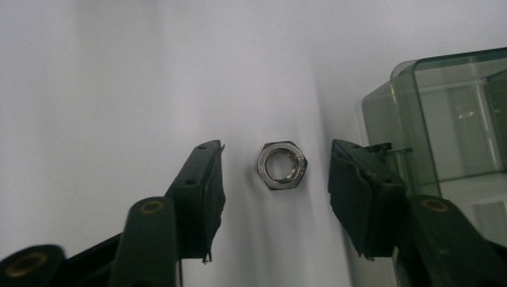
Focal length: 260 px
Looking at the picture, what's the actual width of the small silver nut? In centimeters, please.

2.2 centimeters

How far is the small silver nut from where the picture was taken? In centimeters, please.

11.6 centimeters

